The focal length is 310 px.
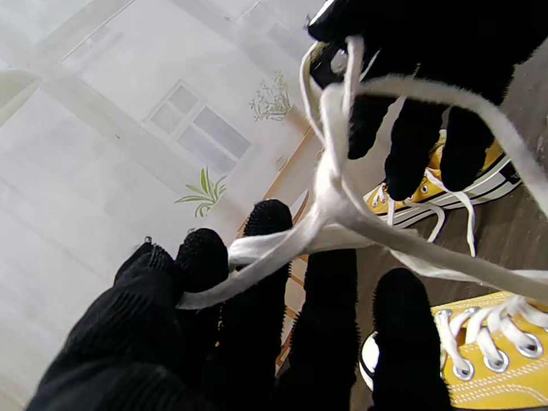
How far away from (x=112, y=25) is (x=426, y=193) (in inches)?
19.27

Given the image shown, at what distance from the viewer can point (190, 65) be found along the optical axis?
1.588 ft

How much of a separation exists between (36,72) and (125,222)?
0.25 m

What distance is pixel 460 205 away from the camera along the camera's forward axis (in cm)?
34.5

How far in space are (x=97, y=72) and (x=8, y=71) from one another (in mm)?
121

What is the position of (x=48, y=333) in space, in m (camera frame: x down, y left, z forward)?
(0.168, 0.295, 0.363)

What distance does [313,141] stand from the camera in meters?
0.55

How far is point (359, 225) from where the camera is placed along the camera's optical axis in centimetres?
9.6

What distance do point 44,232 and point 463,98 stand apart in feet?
1.52

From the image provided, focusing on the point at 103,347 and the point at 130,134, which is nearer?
the point at 103,347

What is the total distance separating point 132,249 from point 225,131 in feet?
0.75

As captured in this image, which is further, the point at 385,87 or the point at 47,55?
the point at 47,55

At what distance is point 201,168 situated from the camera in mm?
462

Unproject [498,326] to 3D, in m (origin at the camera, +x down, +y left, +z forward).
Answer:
(0.062, -0.112, 0.171)

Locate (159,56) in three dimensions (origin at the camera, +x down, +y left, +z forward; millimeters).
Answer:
(-228, 176, 469)

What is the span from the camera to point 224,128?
19.14 inches

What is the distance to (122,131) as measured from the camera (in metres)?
0.43

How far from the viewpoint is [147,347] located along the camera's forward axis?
2.39 inches

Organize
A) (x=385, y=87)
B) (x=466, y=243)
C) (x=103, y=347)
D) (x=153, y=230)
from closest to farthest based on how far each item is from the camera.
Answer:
(x=103, y=347) < (x=385, y=87) < (x=466, y=243) < (x=153, y=230)

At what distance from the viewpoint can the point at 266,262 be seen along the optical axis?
95 mm

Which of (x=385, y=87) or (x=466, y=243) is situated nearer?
(x=385, y=87)

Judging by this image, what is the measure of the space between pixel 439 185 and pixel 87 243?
1.415 ft

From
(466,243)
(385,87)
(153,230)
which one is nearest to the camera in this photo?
(385,87)
